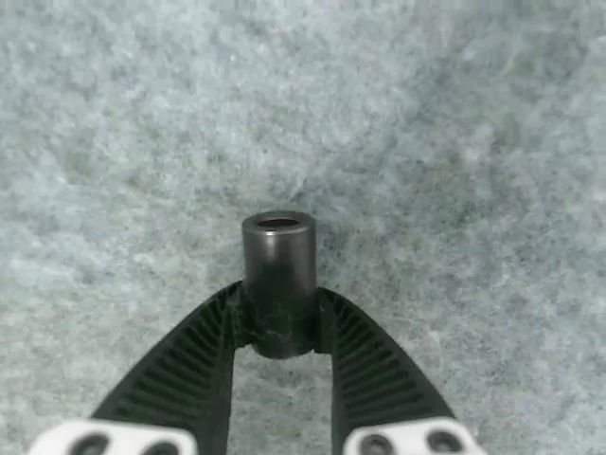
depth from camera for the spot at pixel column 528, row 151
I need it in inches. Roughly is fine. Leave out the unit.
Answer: 5
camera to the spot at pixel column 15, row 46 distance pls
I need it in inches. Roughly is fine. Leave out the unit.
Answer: 4
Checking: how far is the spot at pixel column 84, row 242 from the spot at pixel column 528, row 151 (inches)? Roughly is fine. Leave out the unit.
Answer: 5
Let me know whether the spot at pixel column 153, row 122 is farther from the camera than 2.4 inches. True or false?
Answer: true
